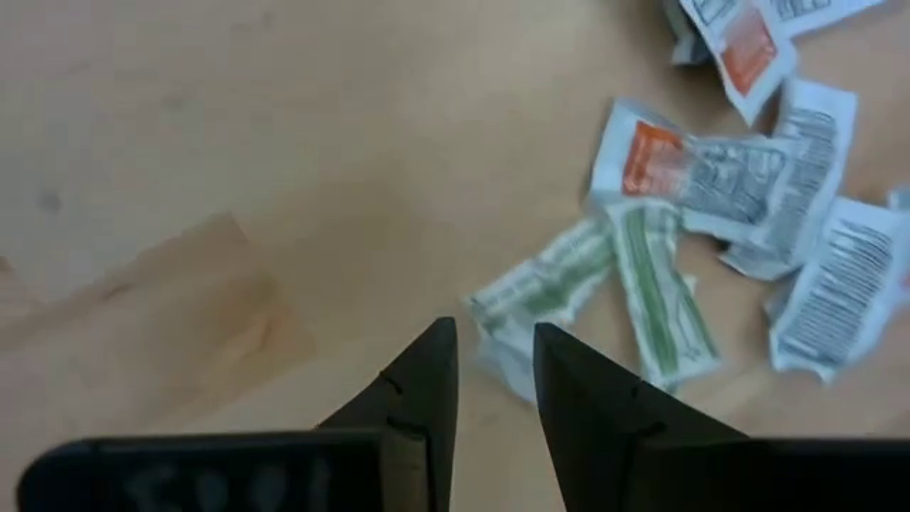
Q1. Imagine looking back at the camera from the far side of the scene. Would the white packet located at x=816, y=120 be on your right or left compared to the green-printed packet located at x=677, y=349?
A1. Left

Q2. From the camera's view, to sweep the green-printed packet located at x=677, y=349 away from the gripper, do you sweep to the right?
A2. Yes

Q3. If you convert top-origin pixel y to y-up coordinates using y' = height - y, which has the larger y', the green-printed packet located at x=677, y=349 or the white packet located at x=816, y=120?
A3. The white packet

